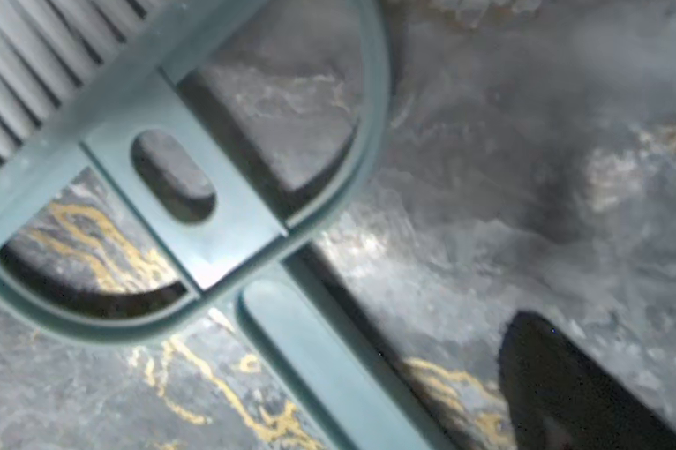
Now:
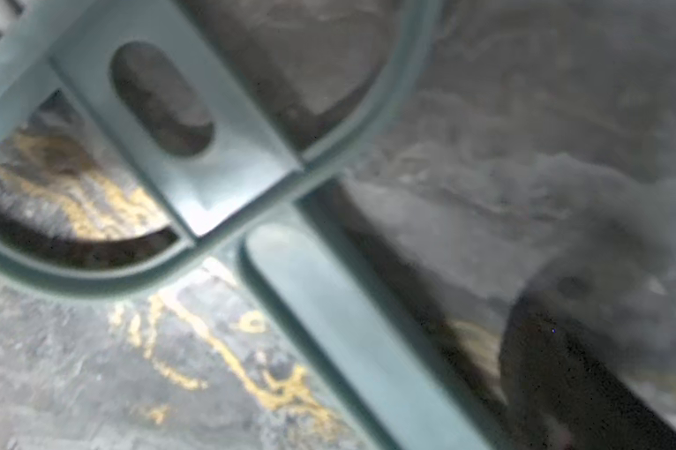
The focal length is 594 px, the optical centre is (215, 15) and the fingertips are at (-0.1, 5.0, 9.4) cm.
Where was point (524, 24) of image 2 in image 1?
[458, 117]
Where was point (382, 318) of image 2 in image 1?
[357, 359]
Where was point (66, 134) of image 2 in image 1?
[93, 203]
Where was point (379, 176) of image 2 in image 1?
[349, 238]
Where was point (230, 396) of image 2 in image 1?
[232, 430]
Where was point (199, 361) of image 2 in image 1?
[205, 399]
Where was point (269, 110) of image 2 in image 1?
[259, 185]
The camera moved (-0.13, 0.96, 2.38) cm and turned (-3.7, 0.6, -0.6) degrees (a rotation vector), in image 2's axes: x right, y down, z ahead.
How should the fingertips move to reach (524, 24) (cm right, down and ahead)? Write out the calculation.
In image 1: (458, 117)
Lens distortion: small
Corrected for the turn = (458, 117) rotated by (3.7, -0.6, 0.6) degrees = (448, 80)
Disparity in x = 448 - 524 = -76 px
Pixels from centre = 448 - 215 = 233 px
Depth = (focal length × move right - pixels from centre × move ahead) / disparity = (594 × (-0.13) - 233 × 2.38) / (-76) = (-77.22 - 554.54) / (-76) = -631.76 / (-76) = 8.3 cm
Right of the camera = (x - centre x) × depth / focal length = (524 - 215) × 8.3 / 594 = 4.3 cm
Down from the camera = (y - centre y) × depth / focal length = (24 - 15) × 8.3 / 594 = 0.1 cm
Offset = (right, down, depth) - fingertips = (4.3, 0.1, 8.3) - (-0.1, 5.0, 9.4) = (4.4, -4.9, -1.1) cm
Between the fingers? no
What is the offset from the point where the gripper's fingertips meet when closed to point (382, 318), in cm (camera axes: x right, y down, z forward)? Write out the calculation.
In image 1: (357, 359)
Lens distortion: small
Corrected for the turn = (357, 359) rotated by (3.7, -0.6, 0.6) degrees = (342, 310)
Disparity in x = 342 - 382 = -40 px
Pixels from centre = 342 - 215 = 127 px
Depth = (focal length × move right - pixels from centre × move ahead) / disparity = (594 × (-0.13) - 127 × 2.38) / (-40) = (-77.22 - 302.26) / (-40) = -379.48 / (-40) = 9.5 cm
Right of the camera ≈ 2.7 cm
Down from the camera ≈ 4.6 cm
Offset = (right, down, depth) - fingertips = (2.7, 4.6, 9.5) - (-0.1, 5.0, 9.4) = (2.8, -0.4, 0.1) cm
Between the fingers? maybe
